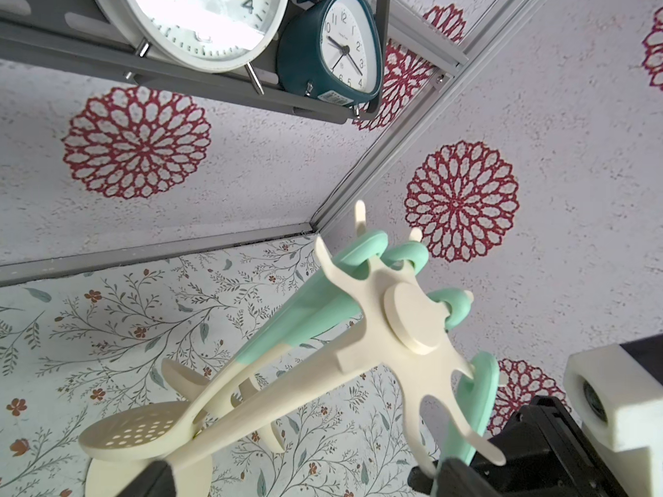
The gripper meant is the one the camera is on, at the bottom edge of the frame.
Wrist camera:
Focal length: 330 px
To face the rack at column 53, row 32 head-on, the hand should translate 130 millimeters to the left and 121 millimeters up.
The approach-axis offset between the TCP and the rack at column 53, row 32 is 139 millimeters.
